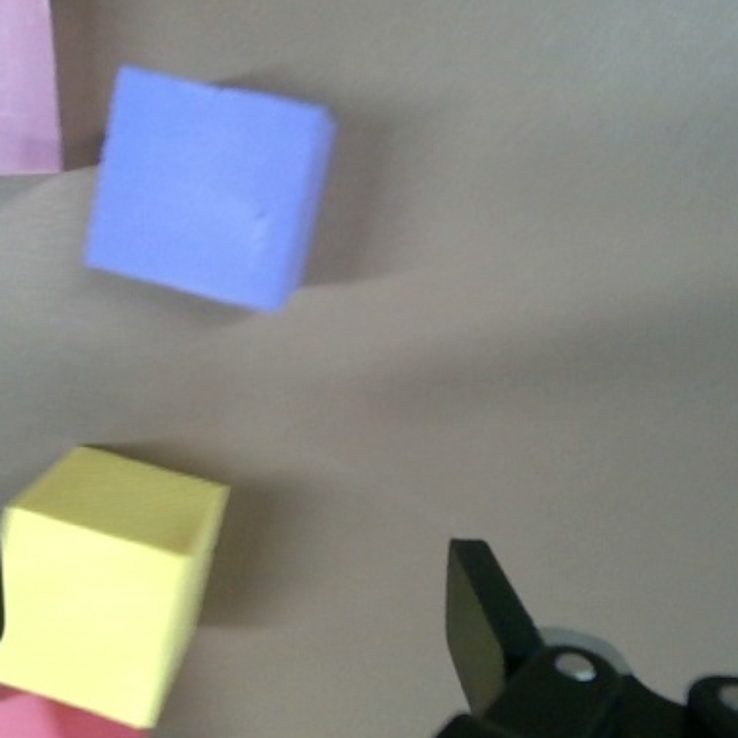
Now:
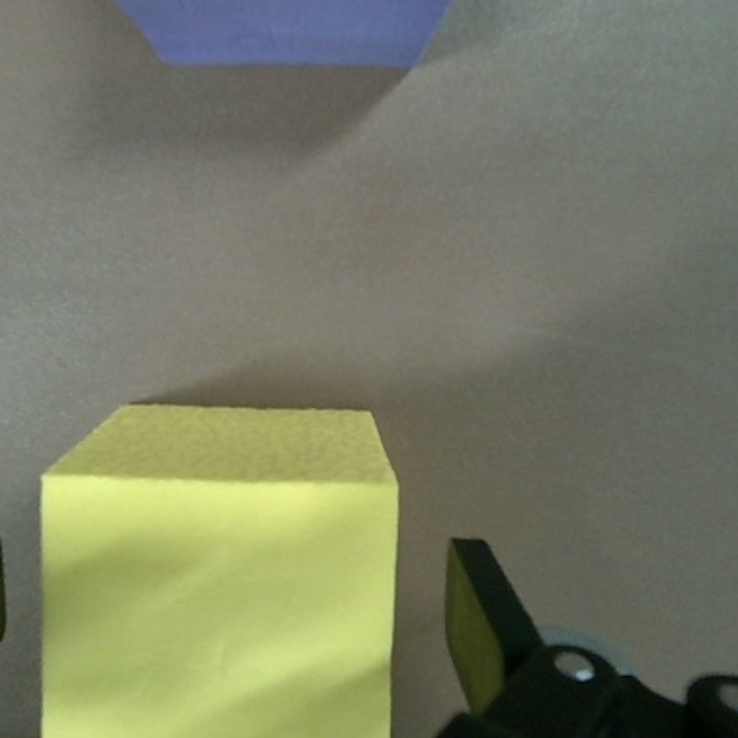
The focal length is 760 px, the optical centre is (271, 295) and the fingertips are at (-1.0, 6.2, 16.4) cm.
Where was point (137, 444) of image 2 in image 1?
[72, 488]
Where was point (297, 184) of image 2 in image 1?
[210, 341]
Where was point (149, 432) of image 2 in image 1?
[83, 478]
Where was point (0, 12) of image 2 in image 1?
[53, 189]
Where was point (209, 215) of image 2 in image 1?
[154, 346]
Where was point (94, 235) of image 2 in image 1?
[81, 339]
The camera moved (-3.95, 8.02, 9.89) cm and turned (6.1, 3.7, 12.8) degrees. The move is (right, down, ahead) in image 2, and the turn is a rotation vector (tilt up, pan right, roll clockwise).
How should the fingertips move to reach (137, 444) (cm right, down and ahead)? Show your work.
Match in image 1: (72, 488)
Lens distortion: small
Without the rotation = (72, 488) rotated by (-6.1, -3.7, -12.8) degrees = (71, 628)
Parallax in y = 628 - 444 = 184 px
Pixels from centre = 628 - 295 = 333 px
Depth = (focal length * move down - pixels from centre * move ahead) / parallax = (760 * 8.02 - 333 * 9.89) / 184 = (6095.2 - 3293.37) / 184 = 2801.83 / 184 = 15.2 cm
Right of the camera = (x - centre x) * depth / focal length = (137 - 271) * 15.2 / 760 = -2.7 cm
Down from the camera = (y - centre y) * depth / focal length = (444 - 295) * 15.2 / 760 = 3.0 cm
Offset = (right, down, depth) - fingertips = (-2.7, 3.0, 15.2) - (-1.0, 6.2, 16.4) = (-1.7, -3.2, -1.2) cm
Between the fingers? no
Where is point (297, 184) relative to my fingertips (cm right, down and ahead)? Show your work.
Match in image 1: (210, 341)
Lens distortion: small
Without the rotation = (210, 341) rotated by (-6.1, -3.7, -12.8) degrees = (181, 441)
Parallax in y = 441 - 184 = 257 px
Pixels from centre = 441 - 295 = 146 px
Depth = (focal length * move down - pixels from centre * move ahead) / parallax = (760 * 8.02 - 146 * 9.89) / 257 = (6095.2 - 1443.94) / 257 = 4651.26 / 257 = 18.1 cm
Right of the camera = (x - centre x) * depth / focal length = (297 - 271) * 18.1 / 760 = 0.6 cm
Down from the camera = (y - centre y) * depth / focal length = (184 - 295) * 18.1 / 760 = -2.6 cm
Offset = (right, down, depth) - fingertips = (0.6, -2.6, 18.1) - (-1.0, 6.2, 16.4) = (1.6, -8.8, 1.7) cm
Between the fingers? no
